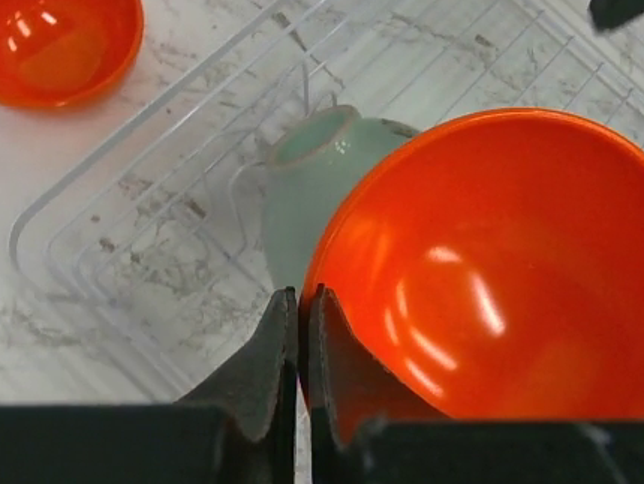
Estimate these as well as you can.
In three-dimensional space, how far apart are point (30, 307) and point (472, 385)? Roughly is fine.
About 27 centimeters.
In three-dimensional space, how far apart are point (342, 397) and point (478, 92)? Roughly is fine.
About 39 centimeters.
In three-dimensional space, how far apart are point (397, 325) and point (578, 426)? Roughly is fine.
About 14 centimeters.
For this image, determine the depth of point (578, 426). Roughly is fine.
About 3 centimeters.
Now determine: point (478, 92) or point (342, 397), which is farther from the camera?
Point (478, 92).
